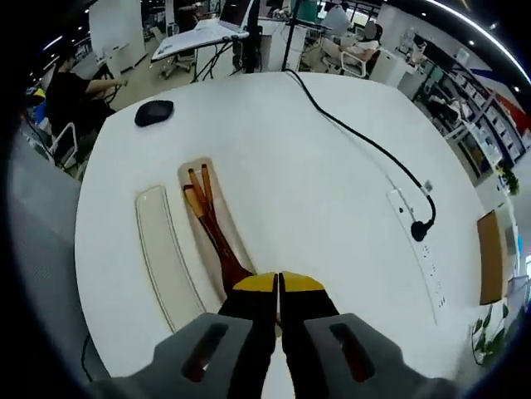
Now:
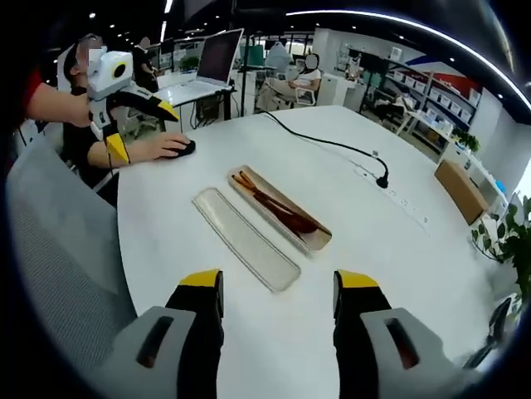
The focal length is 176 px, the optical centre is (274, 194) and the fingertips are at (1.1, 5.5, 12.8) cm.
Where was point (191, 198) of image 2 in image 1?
[135, 194]
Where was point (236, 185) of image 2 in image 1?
[186, 189]
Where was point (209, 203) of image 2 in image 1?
[148, 207]
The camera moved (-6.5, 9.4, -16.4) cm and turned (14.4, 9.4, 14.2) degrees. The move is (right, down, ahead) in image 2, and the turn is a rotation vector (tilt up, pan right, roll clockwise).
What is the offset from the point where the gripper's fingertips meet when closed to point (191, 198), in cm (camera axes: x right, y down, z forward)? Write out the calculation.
Match in image 1: (135, 194)
Lens distortion: too large to triangulate
Estimated depth ≈ 32.2 cm
Right of the camera ≈ -16.6 cm
Down from the camera ≈ 0.7 cm
Offset = (right, down, depth) - fingertips = (-16.6, 0.7, 32.2) - (1.1, 5.5, 12.8) = (-17.7, -4.8, 19.4) cm
Between the fingers? no
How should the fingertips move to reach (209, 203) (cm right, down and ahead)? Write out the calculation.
Match in image 1: (148, 207)
Lens distortion: too large to triangulate
Estimated depth ≈ 31.7 cm
Right of the camera ≈ -12.3 cm
Down from the camera ≈ 1.7 cm
Offset = (right, down, depth) - fingertips = (-12.3, 1.7, 31.7) - (1.1, 5.5, 12.8) = (-13.4, -3.8, 18.9) cm
Between the fingers? no
